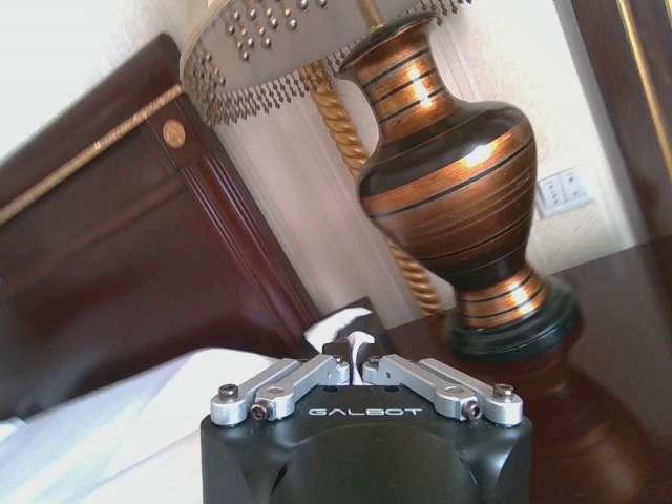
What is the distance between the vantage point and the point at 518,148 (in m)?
0.439

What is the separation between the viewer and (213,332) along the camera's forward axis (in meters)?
0.929

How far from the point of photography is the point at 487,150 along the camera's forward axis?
432mm

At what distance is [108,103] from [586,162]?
888 mm

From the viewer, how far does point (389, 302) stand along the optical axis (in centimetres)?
93.0

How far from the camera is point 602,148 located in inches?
27.54

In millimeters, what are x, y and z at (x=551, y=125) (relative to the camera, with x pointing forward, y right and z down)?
(701, 378, -221)

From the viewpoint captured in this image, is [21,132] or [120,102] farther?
[21,132]

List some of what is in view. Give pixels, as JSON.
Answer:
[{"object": "lamp", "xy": [463, 200]}]

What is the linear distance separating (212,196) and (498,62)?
56.6 centimetres

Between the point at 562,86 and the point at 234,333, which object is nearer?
the point at 562,86

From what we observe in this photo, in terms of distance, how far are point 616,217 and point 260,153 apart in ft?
2.265

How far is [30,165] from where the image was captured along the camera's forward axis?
0.873 metres

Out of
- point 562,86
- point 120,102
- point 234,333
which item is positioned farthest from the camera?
point 234,333

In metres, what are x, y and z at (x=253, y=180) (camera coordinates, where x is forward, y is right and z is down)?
(0.879, -0.166, -0.158)

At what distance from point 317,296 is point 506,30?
0.636m

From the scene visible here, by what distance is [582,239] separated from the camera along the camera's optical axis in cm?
77.1

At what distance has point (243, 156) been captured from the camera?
2.824 feet
